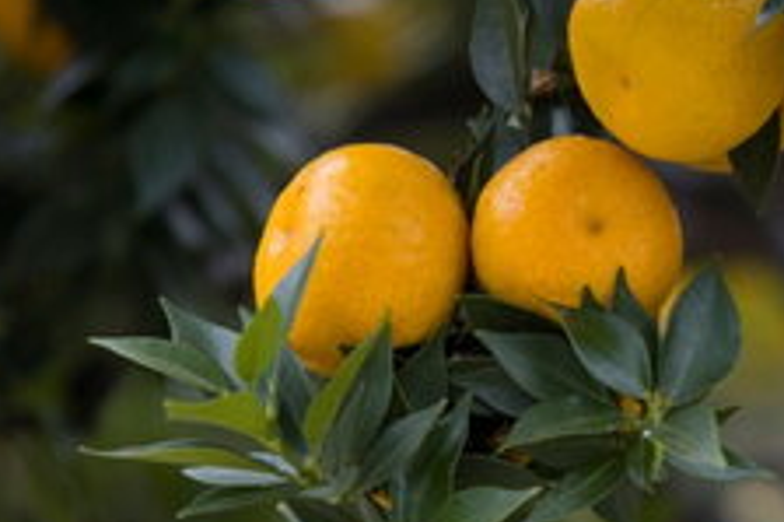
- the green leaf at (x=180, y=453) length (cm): 4
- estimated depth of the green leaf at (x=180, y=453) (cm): 77
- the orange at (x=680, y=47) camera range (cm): 78
